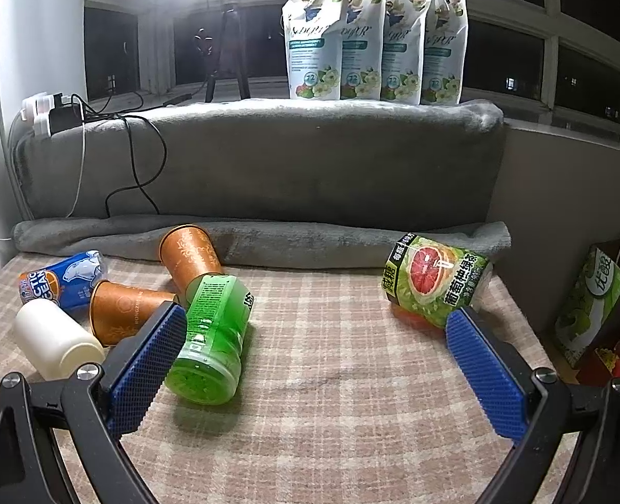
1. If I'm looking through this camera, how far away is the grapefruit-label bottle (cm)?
27.6 centimetres.
